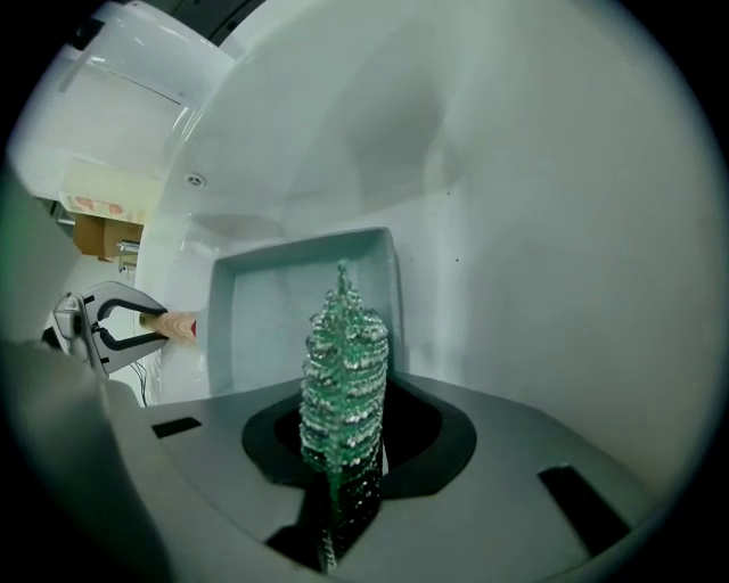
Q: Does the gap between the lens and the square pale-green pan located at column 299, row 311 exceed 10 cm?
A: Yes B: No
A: A: Yes
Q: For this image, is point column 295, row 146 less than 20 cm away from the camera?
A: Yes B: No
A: A: Yes
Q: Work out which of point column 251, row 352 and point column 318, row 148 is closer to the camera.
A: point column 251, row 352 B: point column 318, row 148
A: B: point column 318, row 148
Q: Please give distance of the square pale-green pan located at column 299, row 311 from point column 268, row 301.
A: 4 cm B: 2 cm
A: A: 4 cm
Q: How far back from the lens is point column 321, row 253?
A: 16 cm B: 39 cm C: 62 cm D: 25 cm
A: A: 16 cm
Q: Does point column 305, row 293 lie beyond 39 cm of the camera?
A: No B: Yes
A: A: No
